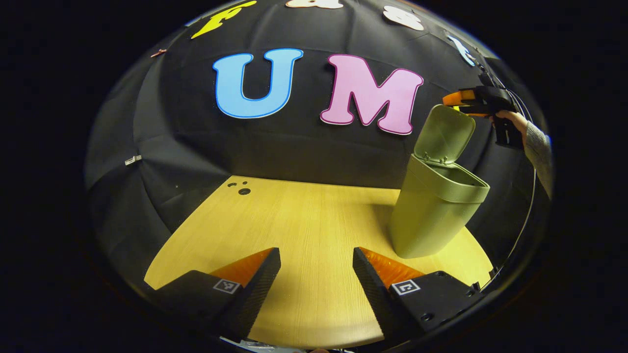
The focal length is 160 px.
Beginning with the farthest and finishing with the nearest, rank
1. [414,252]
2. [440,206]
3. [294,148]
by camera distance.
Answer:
1. [294,148]
2. [414,252]
3. [440,206]

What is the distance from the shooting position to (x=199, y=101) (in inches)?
15.29

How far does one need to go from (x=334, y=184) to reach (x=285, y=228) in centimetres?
31.7

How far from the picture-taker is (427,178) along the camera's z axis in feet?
0.912

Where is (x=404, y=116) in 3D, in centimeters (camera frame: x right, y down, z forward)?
(31.6, -25.8, 45.4)

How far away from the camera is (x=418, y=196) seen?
311mm

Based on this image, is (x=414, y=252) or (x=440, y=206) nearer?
(x=440, y=206)

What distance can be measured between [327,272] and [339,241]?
0.388 ft

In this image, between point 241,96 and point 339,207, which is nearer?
point 241,96

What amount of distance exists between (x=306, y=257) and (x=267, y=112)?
0.502 metres

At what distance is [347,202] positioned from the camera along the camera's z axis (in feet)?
1.977

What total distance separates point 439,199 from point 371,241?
25.7 centimetres

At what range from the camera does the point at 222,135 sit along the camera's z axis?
1.623 feet

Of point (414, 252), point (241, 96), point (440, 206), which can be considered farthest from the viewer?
point (241, 96)

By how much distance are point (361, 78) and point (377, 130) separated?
8.60 inches

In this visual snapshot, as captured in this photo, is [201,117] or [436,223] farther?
[201,117]

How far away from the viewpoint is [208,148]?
51.8cm

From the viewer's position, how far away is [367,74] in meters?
0.373

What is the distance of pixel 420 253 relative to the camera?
32.8 centimetres

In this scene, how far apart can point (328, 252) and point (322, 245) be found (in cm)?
3.2

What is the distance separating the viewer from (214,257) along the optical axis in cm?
29.8

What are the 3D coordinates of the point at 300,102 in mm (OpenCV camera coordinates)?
(-49, -281, 442)

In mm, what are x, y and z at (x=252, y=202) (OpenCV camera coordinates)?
(-236, 94, 547)
